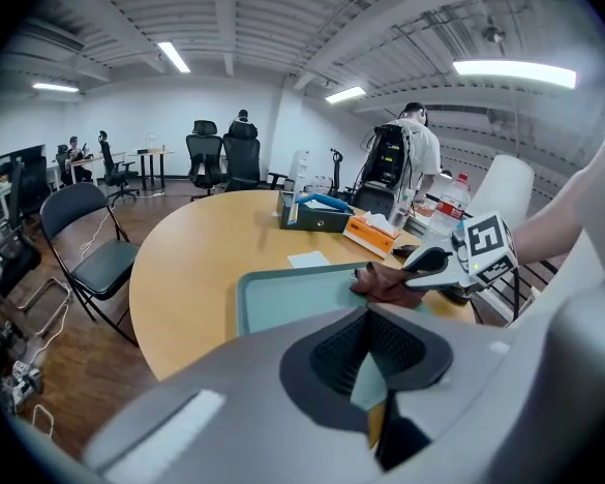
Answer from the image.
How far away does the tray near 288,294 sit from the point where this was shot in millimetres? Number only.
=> 260
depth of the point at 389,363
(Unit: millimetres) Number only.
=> 73
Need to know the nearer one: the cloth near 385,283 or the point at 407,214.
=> cloth near 385,283
